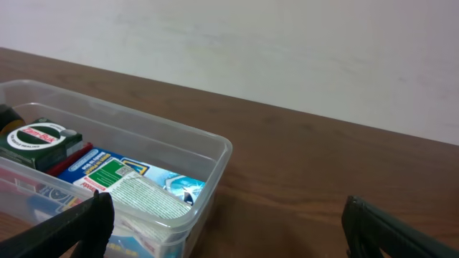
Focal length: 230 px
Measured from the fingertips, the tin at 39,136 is 27.1 centimeters away.
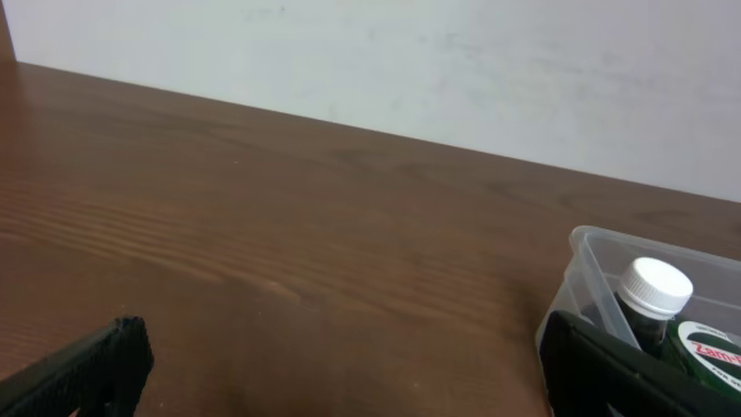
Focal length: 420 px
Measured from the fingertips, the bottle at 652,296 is 21.3 centimeters away.
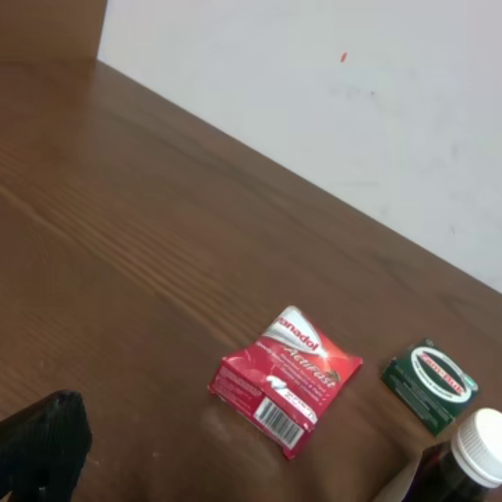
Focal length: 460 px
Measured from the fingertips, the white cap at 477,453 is 14.8 centimeters away.
